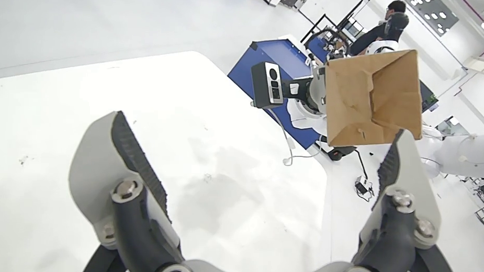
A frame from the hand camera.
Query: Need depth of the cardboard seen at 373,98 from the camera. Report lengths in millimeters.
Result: I'd estimate 227 mm.
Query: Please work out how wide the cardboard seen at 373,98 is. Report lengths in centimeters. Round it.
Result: Just about 8 cm.
